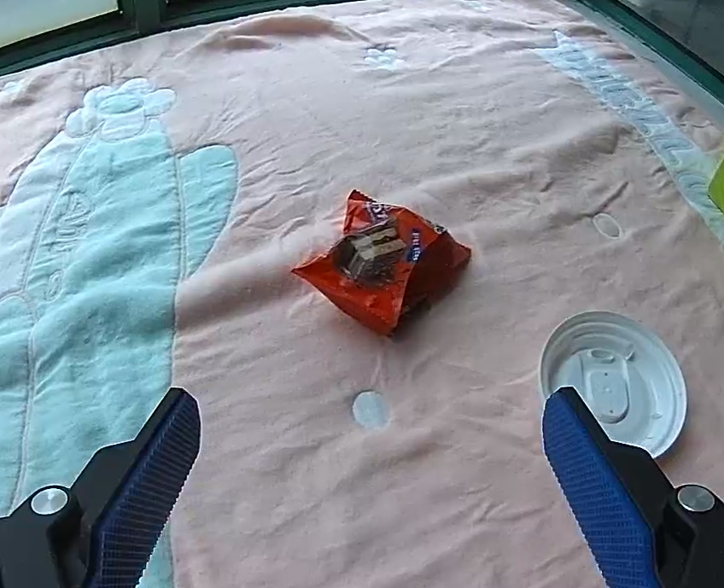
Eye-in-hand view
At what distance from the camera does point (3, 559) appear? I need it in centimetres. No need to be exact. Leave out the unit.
6
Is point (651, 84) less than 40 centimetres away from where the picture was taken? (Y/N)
N.
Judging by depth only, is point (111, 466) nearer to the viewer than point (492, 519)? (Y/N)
Y.
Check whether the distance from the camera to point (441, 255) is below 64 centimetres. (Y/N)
Y.
